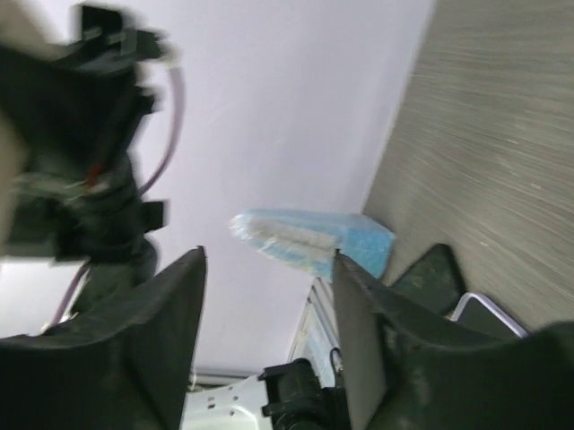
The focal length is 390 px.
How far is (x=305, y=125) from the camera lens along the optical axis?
2.194 ft

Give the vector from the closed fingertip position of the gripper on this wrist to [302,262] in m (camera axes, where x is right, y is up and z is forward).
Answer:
(0.029, -0.048, 0.395)

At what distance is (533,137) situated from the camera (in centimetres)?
35.3

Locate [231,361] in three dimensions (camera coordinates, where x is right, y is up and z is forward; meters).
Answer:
(-0.121, -0.319, 0.837)

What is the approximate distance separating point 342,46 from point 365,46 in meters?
0.040

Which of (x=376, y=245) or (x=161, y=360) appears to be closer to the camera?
(x=161, y=360)

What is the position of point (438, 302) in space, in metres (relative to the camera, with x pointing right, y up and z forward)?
(0.162, -0.094, 0.421)

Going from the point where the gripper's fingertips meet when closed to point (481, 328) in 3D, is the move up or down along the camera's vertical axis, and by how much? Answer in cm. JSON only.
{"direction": "down", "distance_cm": 8.7}

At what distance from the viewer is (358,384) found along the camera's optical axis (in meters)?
0.103

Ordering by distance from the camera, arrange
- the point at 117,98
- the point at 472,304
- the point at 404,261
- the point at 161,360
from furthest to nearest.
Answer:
the point at 404,261
the point at 472,304
the point at 117,98
the point at 161,360

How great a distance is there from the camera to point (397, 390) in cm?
7.1

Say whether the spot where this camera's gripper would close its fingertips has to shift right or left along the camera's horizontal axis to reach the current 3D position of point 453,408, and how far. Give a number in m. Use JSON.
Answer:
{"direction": "right", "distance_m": 0.032}

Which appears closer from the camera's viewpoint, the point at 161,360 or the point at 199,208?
the point at 161,360

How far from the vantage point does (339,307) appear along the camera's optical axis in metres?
0.130

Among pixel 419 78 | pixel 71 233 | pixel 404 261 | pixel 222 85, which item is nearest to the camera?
pixel 71 233

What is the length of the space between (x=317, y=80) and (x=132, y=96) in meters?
0.447

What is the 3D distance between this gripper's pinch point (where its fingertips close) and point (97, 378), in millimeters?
94

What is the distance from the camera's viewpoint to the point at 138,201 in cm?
31.1

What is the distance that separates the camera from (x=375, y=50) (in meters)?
0.642

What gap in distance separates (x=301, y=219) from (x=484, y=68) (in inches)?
11.14

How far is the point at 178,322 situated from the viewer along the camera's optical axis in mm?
109

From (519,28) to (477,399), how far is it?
17.77 inches

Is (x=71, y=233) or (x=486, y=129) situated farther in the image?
(x=486, y=129)

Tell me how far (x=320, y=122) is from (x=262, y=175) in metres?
0.136

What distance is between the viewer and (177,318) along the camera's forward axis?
0.106 metres

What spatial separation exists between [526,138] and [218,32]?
1.463 ft

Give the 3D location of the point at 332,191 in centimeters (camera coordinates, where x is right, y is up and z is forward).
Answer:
(8.3, 4.4, 72.5)
